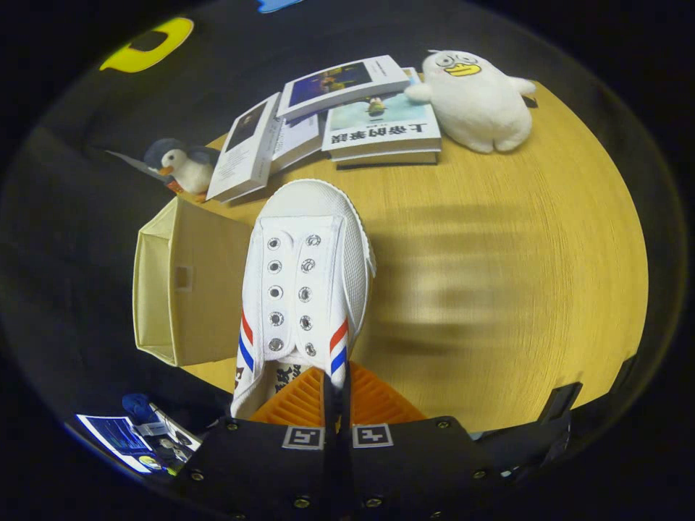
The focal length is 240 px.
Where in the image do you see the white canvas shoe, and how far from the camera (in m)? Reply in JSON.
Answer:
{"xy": [304, 289], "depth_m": 0.130}

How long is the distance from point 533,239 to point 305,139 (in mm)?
386

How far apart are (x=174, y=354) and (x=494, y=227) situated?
472 mm

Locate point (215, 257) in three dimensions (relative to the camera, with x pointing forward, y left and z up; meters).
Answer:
(0.340, 0.211, 0.008)

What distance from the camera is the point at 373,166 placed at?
14.40 inches

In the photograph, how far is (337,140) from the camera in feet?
1.010

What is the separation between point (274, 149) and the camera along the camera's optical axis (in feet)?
1.262

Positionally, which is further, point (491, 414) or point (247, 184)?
point (247, 184)

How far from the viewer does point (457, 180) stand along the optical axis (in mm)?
310

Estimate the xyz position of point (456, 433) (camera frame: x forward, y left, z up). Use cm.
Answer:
(5.4, -3.9, -6.8)

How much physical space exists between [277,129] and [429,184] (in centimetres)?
31.4

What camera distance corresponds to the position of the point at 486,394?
0.233 metres

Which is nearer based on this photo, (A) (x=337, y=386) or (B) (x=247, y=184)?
(A) (x=337, y=386)

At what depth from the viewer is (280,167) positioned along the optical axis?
40.4cm

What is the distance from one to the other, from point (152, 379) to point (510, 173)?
150.7 centimetres

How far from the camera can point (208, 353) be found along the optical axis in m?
0.282

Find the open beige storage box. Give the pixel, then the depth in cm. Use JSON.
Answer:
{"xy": [186, 289], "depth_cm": 27.5}

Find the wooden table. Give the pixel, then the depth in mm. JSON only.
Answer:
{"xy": [519, 289], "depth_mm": 251}

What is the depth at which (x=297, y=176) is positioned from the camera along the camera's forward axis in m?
0.424

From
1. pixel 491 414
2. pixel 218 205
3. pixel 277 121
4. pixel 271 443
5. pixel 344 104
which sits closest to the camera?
pixel 271 443
